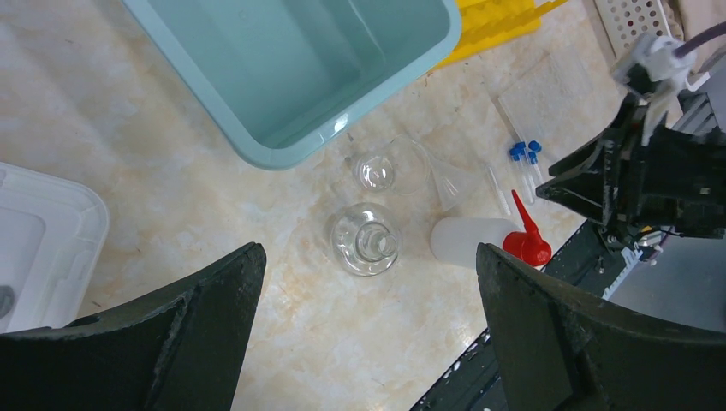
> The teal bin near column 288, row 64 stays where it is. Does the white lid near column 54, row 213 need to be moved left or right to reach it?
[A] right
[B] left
[A] right
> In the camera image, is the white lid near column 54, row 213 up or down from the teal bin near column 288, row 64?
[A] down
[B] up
[A] down
